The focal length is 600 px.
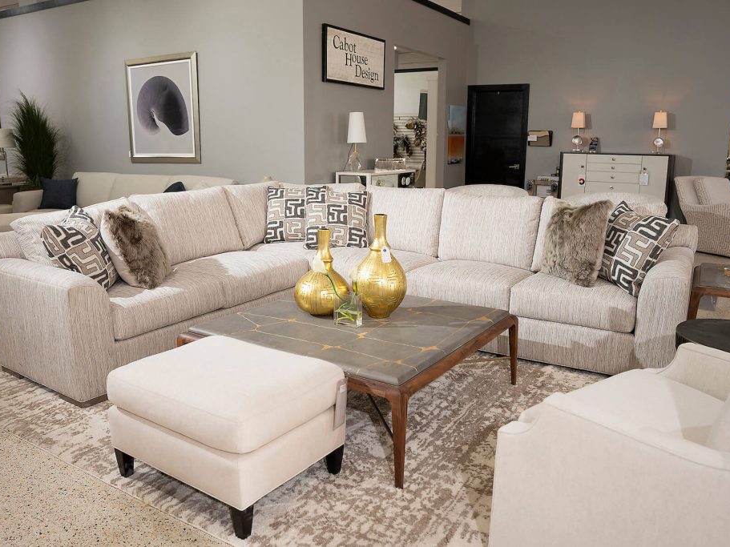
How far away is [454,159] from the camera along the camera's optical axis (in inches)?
335

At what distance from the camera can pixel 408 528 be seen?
1.91 metres

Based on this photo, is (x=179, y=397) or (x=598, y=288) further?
(x=598, y=288)

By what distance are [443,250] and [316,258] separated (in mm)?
1587

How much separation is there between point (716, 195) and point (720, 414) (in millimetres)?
6037

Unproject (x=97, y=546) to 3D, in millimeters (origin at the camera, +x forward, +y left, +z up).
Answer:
(1812, 816, -833)

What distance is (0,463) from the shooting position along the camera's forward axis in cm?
230

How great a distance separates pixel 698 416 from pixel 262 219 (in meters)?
3.24

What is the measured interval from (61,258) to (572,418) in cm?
248

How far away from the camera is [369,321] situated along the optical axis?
8.72 ft

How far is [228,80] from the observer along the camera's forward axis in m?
5.58

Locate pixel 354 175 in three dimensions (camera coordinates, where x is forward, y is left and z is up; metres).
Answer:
(5.62, 0.10, 0.92)

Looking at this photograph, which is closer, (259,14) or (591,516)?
(591,516)

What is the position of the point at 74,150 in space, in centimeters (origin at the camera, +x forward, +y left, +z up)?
(695, 340, 144)

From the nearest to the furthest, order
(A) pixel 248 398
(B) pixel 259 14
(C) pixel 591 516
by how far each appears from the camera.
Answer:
(C) pixel 591 516 < (A) pixel 248 398 < (B) pixel 259 14

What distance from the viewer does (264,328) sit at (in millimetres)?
2556

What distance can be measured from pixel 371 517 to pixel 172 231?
2340 mm

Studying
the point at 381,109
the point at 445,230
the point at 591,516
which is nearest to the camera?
the point at 591,516

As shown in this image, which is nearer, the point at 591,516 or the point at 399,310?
the point at 591,516

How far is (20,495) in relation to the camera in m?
2.09

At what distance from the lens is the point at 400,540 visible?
185 centimetres

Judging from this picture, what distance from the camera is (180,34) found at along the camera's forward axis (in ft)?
19.0

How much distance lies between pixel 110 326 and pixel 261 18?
11.6 feet
